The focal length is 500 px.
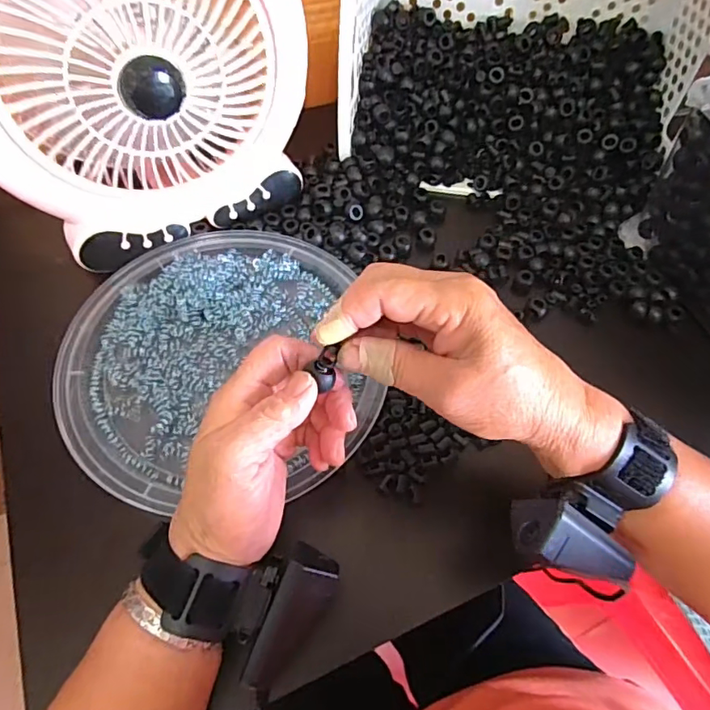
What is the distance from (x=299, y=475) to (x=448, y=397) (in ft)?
0.495

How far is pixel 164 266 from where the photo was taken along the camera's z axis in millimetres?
420

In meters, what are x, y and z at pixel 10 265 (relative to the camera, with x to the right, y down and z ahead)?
(-0.281, -0.074, 0.425)

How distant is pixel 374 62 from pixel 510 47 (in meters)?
0.130

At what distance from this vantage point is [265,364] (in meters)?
0.265

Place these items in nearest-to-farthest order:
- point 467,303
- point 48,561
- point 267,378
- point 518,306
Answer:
point 467,303, point 267,378, point 48,561, point 518,306

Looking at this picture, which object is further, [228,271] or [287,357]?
[228,271]

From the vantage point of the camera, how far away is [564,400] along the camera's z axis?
0.241 m

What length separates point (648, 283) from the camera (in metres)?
0.439

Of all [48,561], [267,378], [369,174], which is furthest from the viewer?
[369,174]

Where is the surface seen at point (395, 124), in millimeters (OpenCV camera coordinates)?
(39, -217, 472)

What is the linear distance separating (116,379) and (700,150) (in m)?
0.467

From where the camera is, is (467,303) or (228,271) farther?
(228,271)

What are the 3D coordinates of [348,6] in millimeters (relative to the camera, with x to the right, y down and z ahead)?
(-4, -271, 391)

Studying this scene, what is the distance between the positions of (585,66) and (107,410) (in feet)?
1.670

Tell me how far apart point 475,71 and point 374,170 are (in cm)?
13.4

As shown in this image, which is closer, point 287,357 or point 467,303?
point 467,303

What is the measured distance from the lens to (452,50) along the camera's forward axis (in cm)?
47.1

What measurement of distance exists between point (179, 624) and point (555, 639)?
42.3 cm

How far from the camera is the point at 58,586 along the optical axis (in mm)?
331

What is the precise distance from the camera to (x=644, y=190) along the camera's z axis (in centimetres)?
45.1

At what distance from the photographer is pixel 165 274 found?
0.418 meters

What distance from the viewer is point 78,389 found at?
36.9 centimetres
